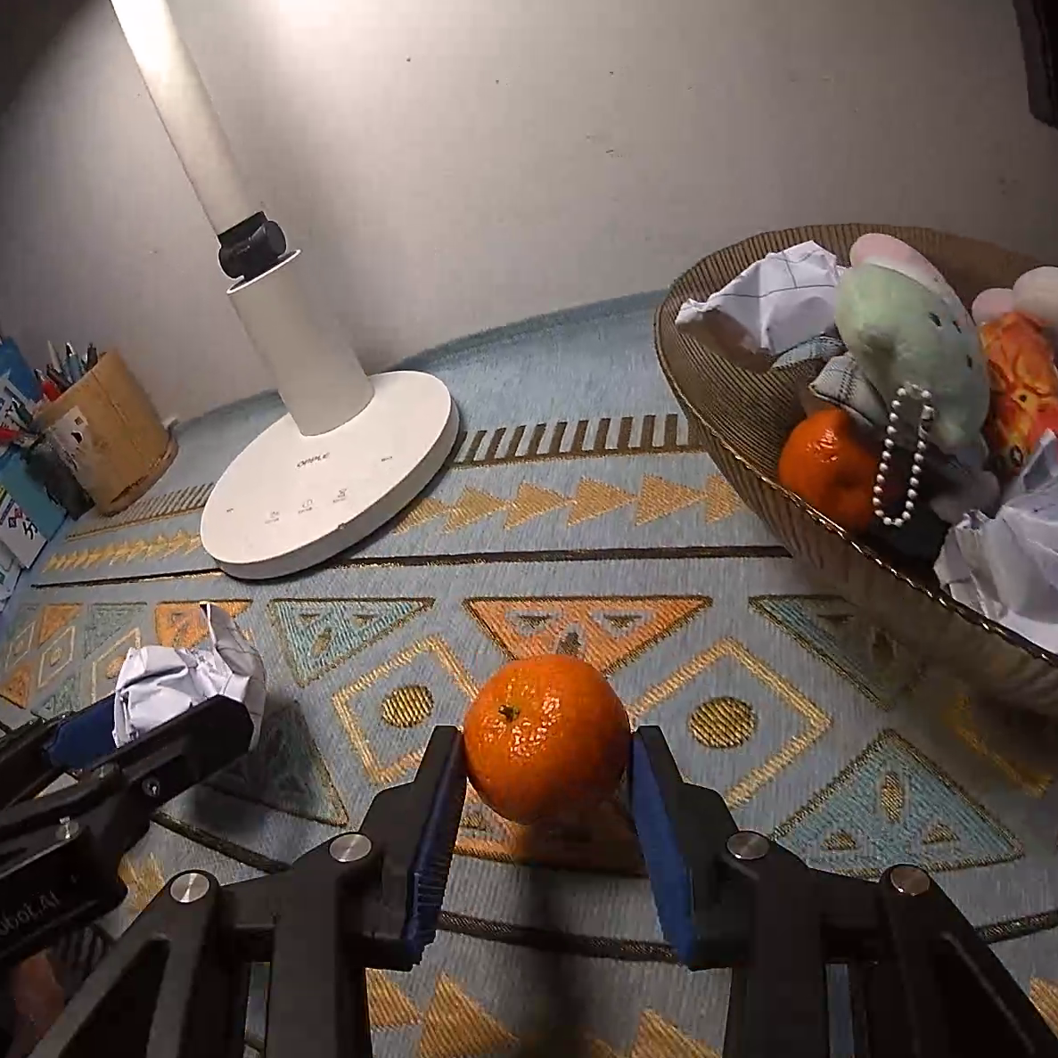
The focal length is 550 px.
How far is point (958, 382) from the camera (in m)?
0.093
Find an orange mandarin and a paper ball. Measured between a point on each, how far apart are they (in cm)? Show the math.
Orange mandarin: pixel (545, 745), depth: about 10.8 cm
Paper ball: pixel (187, 674), depth: about 14.1 cm
Difference in the image plane: about 10.9 cm
Depth difference = 14.1 - 10.8 = 3.3 cm
Straight-line distance = sqrt(difference in the image plane^2 + depth difference^2) = sqrt(10.9^2 + 3.3^2) = 11.4 cm
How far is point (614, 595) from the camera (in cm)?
18.4
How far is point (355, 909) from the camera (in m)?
0.065
